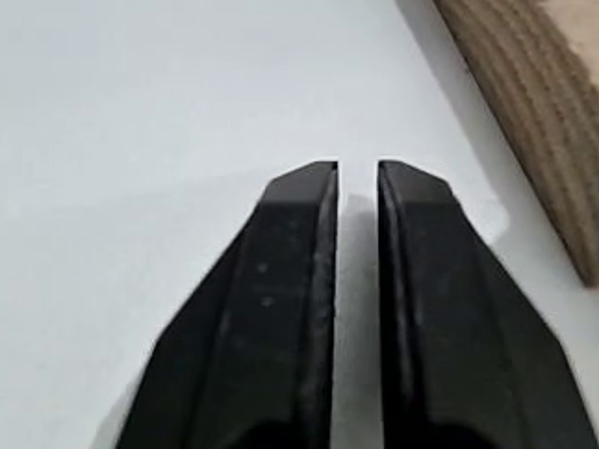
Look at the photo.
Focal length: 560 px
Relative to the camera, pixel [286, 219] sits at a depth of 7.6 centimetres.
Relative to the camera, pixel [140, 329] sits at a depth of 8.8 centimetres.
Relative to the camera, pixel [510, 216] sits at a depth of 10.2 centimetres.
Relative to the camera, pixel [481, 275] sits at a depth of 6.6 centimetres.
